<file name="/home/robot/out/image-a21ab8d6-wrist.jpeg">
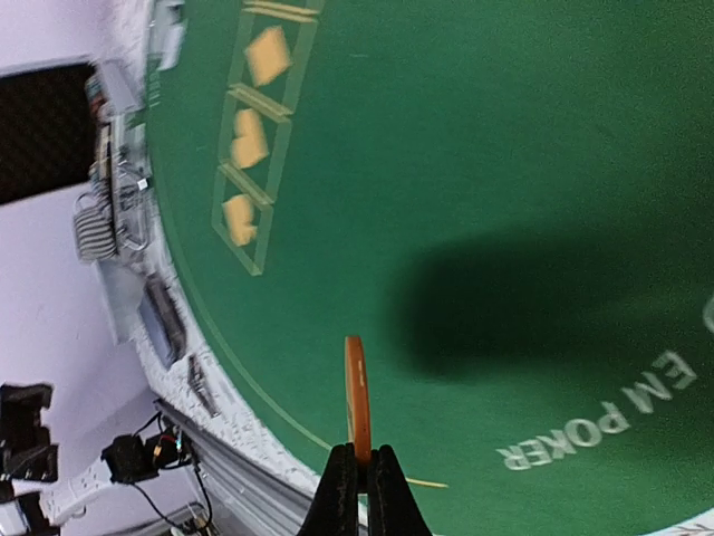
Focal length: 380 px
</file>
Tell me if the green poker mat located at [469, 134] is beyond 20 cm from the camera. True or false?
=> false
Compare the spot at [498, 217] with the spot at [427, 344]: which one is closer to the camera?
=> the spot at [498, 217]
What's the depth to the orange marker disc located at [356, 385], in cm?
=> 8.9 cm
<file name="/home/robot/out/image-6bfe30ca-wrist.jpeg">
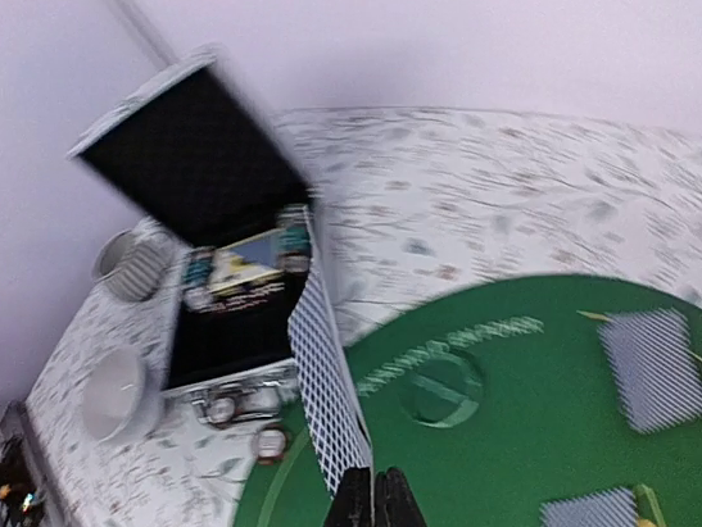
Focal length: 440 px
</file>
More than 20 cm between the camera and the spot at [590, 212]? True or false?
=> true
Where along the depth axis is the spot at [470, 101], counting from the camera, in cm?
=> 50.8 cm
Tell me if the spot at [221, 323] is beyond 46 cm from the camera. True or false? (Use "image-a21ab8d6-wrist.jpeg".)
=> false
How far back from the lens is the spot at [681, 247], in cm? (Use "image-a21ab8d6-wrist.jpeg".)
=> 6.4 cm
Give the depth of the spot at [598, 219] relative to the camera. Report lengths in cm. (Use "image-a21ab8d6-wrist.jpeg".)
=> 7.8 cm
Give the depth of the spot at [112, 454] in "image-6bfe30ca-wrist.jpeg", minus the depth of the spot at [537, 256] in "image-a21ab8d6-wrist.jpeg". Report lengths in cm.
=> 36.7 cm
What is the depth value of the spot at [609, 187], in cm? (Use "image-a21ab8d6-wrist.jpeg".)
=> 7.4 cm
